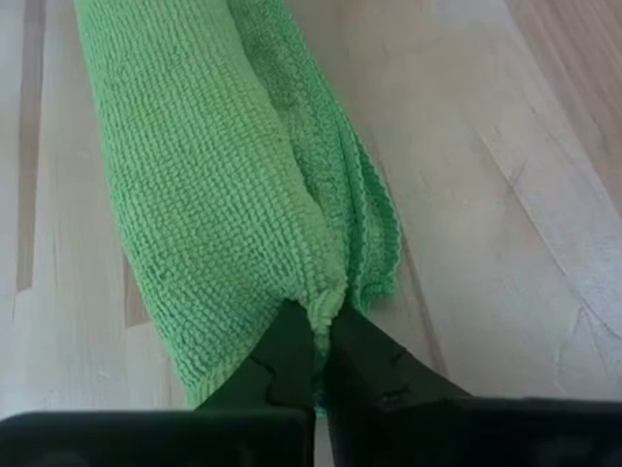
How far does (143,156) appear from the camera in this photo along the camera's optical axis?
0.378 feet

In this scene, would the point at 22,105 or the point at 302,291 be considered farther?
the point at 22,105

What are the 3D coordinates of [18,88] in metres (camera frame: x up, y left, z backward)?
(0.060, 0.120, -0.170)

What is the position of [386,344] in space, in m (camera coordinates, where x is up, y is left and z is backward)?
(-0.020, -0.013, -0.081)

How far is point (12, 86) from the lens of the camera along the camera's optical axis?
0.561ft

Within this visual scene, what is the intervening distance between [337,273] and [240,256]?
2.3 cm

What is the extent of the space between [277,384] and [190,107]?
81 millimetres

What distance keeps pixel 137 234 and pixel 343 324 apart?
0.058 metres

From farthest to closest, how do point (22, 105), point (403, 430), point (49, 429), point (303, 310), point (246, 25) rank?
point (22, 105) → point (246, 25) → point (303, 310) → point (403, 430) → point (49, 429)

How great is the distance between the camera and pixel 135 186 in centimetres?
11.4

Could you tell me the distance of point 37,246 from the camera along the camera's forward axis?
144mm

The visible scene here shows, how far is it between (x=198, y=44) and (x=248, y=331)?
79 mm

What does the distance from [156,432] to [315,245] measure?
0.071 m

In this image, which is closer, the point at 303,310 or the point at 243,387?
the point at 243,387

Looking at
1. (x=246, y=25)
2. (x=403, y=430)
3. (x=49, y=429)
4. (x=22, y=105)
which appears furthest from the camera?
(x=22, y=105)

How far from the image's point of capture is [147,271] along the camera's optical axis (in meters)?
0.107

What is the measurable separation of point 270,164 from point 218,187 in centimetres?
1.4

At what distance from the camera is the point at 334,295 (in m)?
0.098

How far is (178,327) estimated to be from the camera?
10.3cm

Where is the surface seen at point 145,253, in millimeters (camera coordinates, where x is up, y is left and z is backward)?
(-5, 42, -108)

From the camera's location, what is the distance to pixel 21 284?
141 millimetres

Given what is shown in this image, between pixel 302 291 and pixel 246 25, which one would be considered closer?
pixel 302 291

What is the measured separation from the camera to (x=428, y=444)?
48mm
